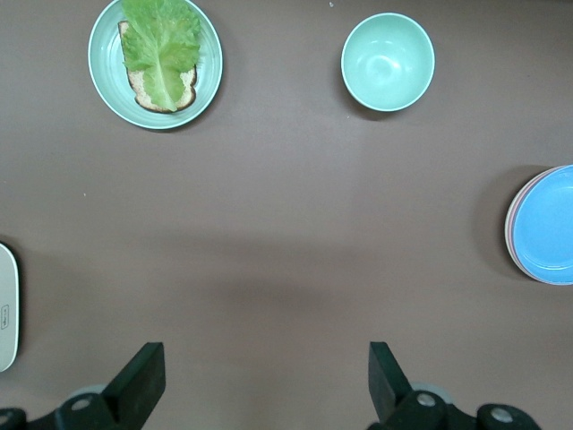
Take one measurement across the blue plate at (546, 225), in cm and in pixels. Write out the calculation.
Actual size ~ 16.7 cm
Edges: (542, 178), (542, 281)
Size in pixels = 281 - 178 = 103 px
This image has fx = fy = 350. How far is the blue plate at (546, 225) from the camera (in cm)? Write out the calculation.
Depth = focal length * actual size / size in pixels = 350 * 16.7 / 103 = 56.7 cm
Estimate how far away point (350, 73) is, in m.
0.524
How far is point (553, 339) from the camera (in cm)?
60.0
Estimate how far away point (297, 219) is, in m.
0.568
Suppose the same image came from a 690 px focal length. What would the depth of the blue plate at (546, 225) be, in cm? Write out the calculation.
Depth = focal length * actual size / size in pixels = 690 * 16.7 / 103 = 111.9 cm
